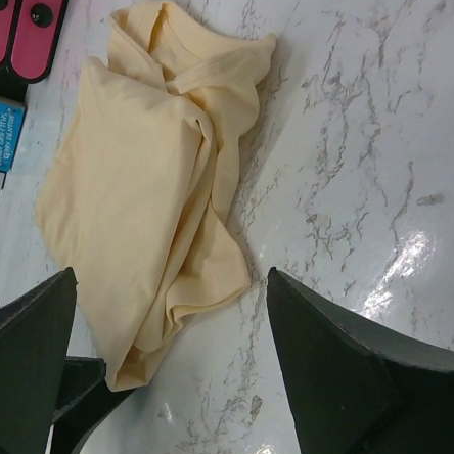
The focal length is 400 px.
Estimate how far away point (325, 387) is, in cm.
9.3
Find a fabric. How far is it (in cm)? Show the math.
Position in the image: (135, 196)
Edges: (127, 388), (169, 2)
Size in pixels = √((169 - 127)² + (388 - 2)²) = 388 px
Physical size ≈ 30.8 cm
Depth = focal length × physical size / size in pixels = 400 × 30.8 / 388 = 31.8 cm
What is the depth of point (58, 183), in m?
0.416
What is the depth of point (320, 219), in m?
0.206
